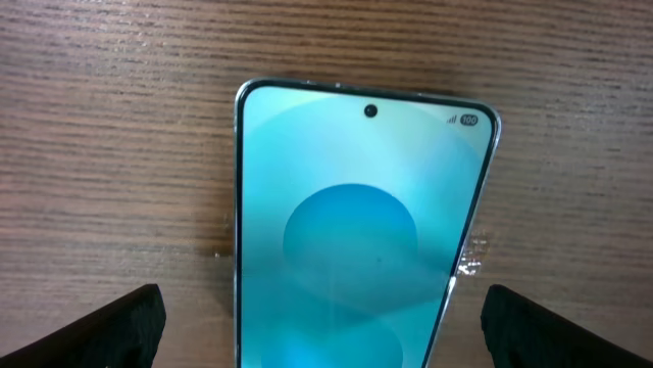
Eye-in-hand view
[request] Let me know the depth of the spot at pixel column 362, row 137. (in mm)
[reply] 90
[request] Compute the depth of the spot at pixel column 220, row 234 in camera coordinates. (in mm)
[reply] 109
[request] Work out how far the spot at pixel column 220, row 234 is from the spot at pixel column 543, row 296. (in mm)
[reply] 119
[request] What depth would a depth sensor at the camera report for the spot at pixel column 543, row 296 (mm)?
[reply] 122
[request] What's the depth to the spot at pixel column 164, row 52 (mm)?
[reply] 89
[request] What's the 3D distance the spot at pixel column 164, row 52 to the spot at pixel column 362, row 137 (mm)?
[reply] 58
